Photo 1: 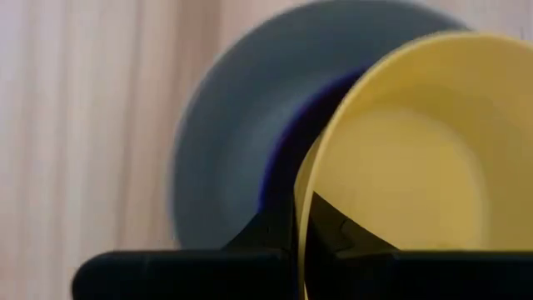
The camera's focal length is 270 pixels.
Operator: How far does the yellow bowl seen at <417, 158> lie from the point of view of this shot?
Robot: 5.0 inches
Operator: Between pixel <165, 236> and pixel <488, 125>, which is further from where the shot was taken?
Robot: pixel <165, 236>
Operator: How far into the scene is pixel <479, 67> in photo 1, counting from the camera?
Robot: 4.2 inches
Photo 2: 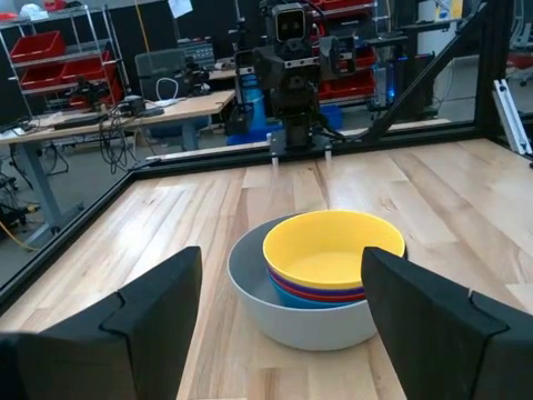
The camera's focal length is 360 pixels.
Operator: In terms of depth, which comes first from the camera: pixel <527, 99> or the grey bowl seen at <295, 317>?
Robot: the grey bowl seen at <295, 317>
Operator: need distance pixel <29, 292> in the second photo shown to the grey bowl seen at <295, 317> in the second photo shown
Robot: 13.8 inches
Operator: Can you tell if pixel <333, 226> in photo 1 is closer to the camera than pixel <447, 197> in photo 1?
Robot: yes
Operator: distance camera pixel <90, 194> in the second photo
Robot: 124.2 inches
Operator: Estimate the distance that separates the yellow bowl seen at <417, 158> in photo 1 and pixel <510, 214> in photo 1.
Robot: 2.2 inches
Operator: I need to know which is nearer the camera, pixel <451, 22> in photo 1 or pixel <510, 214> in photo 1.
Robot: pixel <510, 214> in photo 1
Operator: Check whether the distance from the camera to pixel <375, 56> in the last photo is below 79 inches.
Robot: no
